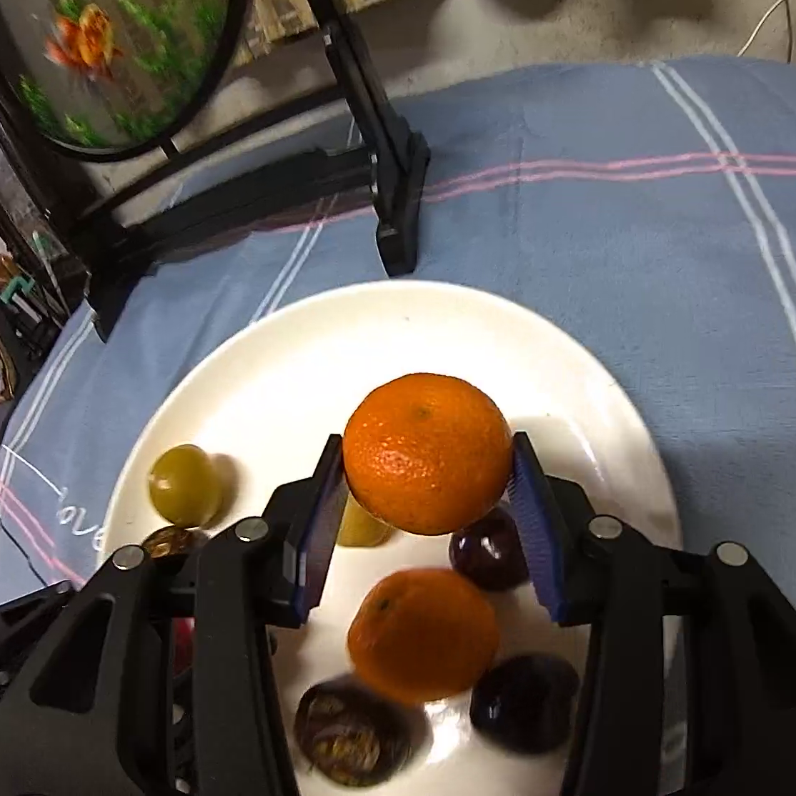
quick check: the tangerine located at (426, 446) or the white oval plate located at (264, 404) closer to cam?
tangerine
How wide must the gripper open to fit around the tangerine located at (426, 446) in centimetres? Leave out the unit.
4.3
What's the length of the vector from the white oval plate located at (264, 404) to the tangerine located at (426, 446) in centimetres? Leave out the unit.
14.5
